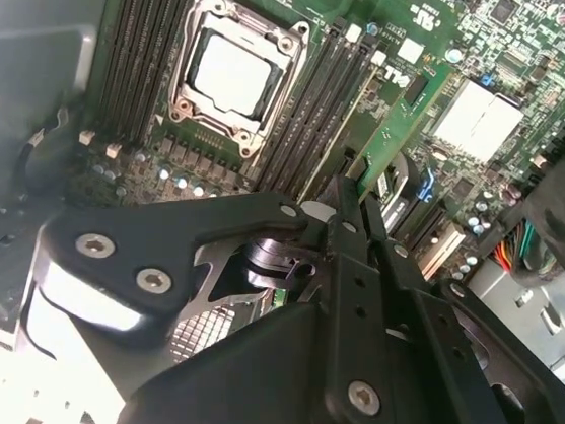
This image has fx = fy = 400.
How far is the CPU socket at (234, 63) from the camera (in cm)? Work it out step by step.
Real size ≈ 8.2 cm
Opposite edges: (204, 124), (258, 15)
Apparent size = √((258 − 204)² + (124 − 15)²) = 122 px
Distance = focal length × real size / apparent size = 400 × 8.2 / 122 = 26.9 cm
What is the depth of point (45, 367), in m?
0.08
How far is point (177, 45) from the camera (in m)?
0.26
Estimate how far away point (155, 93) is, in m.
0.28
